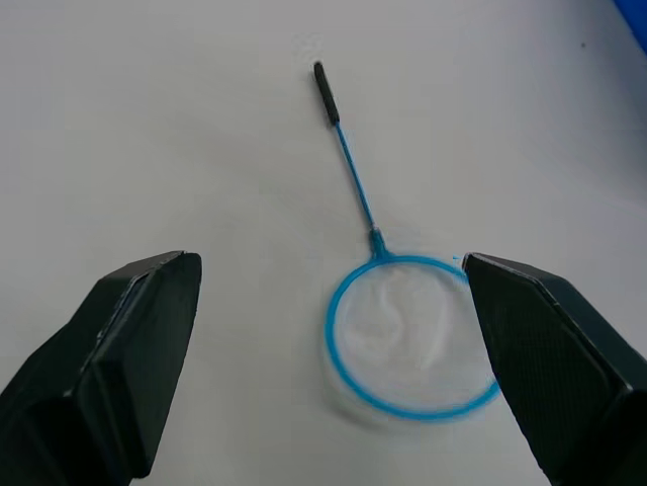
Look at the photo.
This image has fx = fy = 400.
> how far is pixel (131, 293) from pixel (583, 310) in real life
77 mm.
> how far is pixel (500, 351) from pixel (119, 343) in real life
73 mm.
> how far is pixel (403, 341) from pixel (604, 339) in real life
94 mm.
> What's farther from the viewpoint: pixel (403, 341) or pixel (119, 343)?
Pixel (403, 341).
